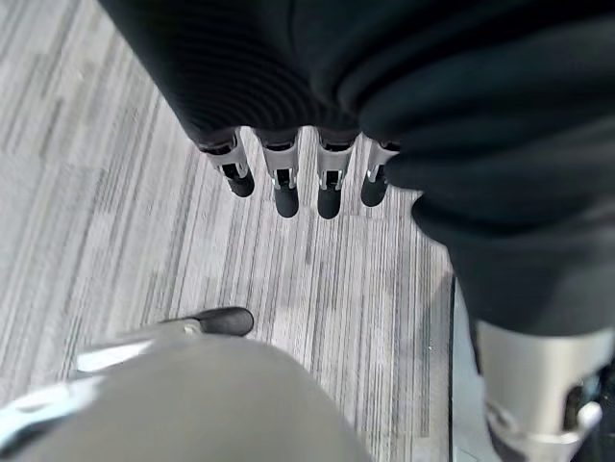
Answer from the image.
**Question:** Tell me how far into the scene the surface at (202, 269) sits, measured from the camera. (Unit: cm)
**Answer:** 58.9 centimetres

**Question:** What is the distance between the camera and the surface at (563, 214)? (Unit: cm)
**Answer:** 5.4 centimetres

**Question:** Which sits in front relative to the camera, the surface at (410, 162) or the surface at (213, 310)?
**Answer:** The surface at (410, 162)

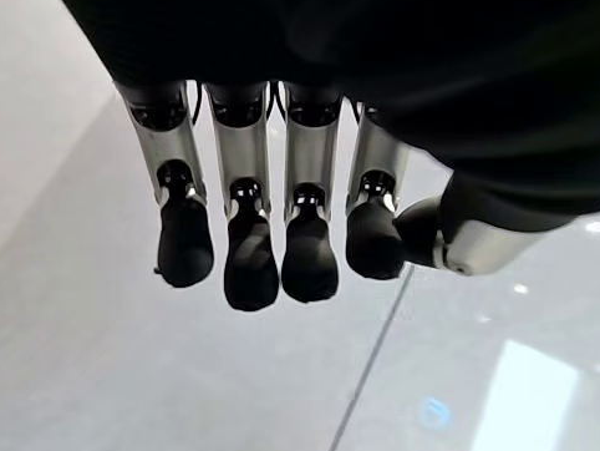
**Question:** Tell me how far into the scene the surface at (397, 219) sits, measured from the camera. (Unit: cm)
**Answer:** 9.7 centimetres

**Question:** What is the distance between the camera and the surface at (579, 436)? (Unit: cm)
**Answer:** 70.0 centimetres

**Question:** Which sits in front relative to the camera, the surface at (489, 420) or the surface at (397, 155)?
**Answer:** The surface at (397, 155)

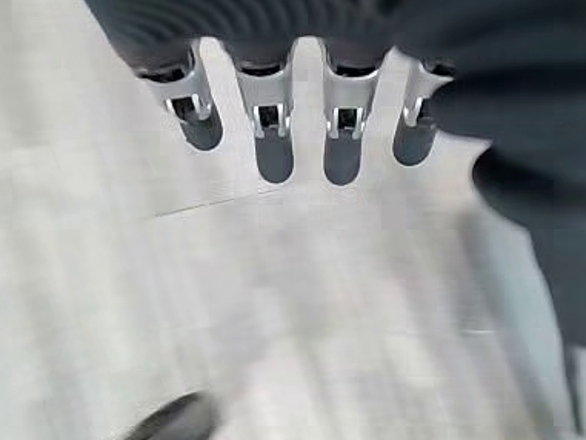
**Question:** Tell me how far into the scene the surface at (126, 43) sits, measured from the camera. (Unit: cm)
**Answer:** 9.3 centimetres

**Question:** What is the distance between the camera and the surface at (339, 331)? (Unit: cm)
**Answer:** 66.3 centimetres

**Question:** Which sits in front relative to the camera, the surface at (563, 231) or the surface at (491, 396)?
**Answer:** The surface at (563, 231)

